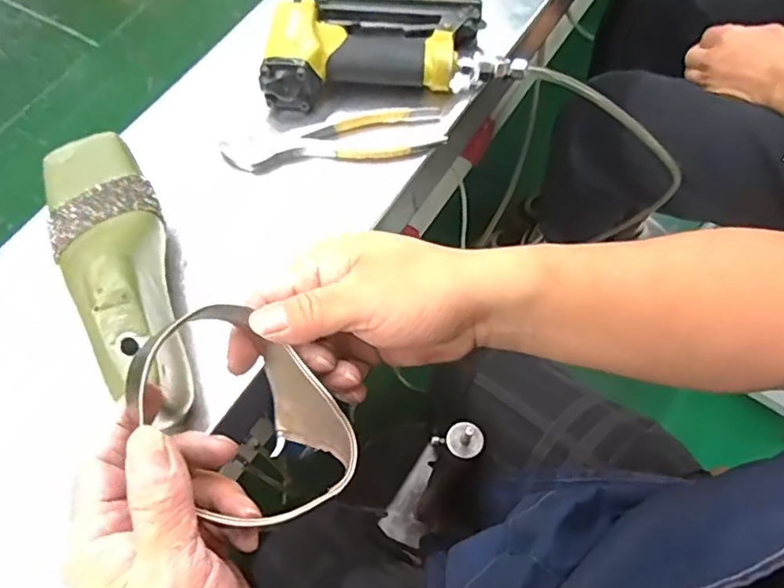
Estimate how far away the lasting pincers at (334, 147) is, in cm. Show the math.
Opposite edges: (221, 154), (441, 122)
Actual span ~ 19.7 cm
Span in pixels = sqrt((441 - 221)**2 + (154 - 122)**2) = 222 px
Focal length ~ 580 px
Distance = focal length * actual span / span in pixels = 580 * 19.7 / 222 = 51.5 cm
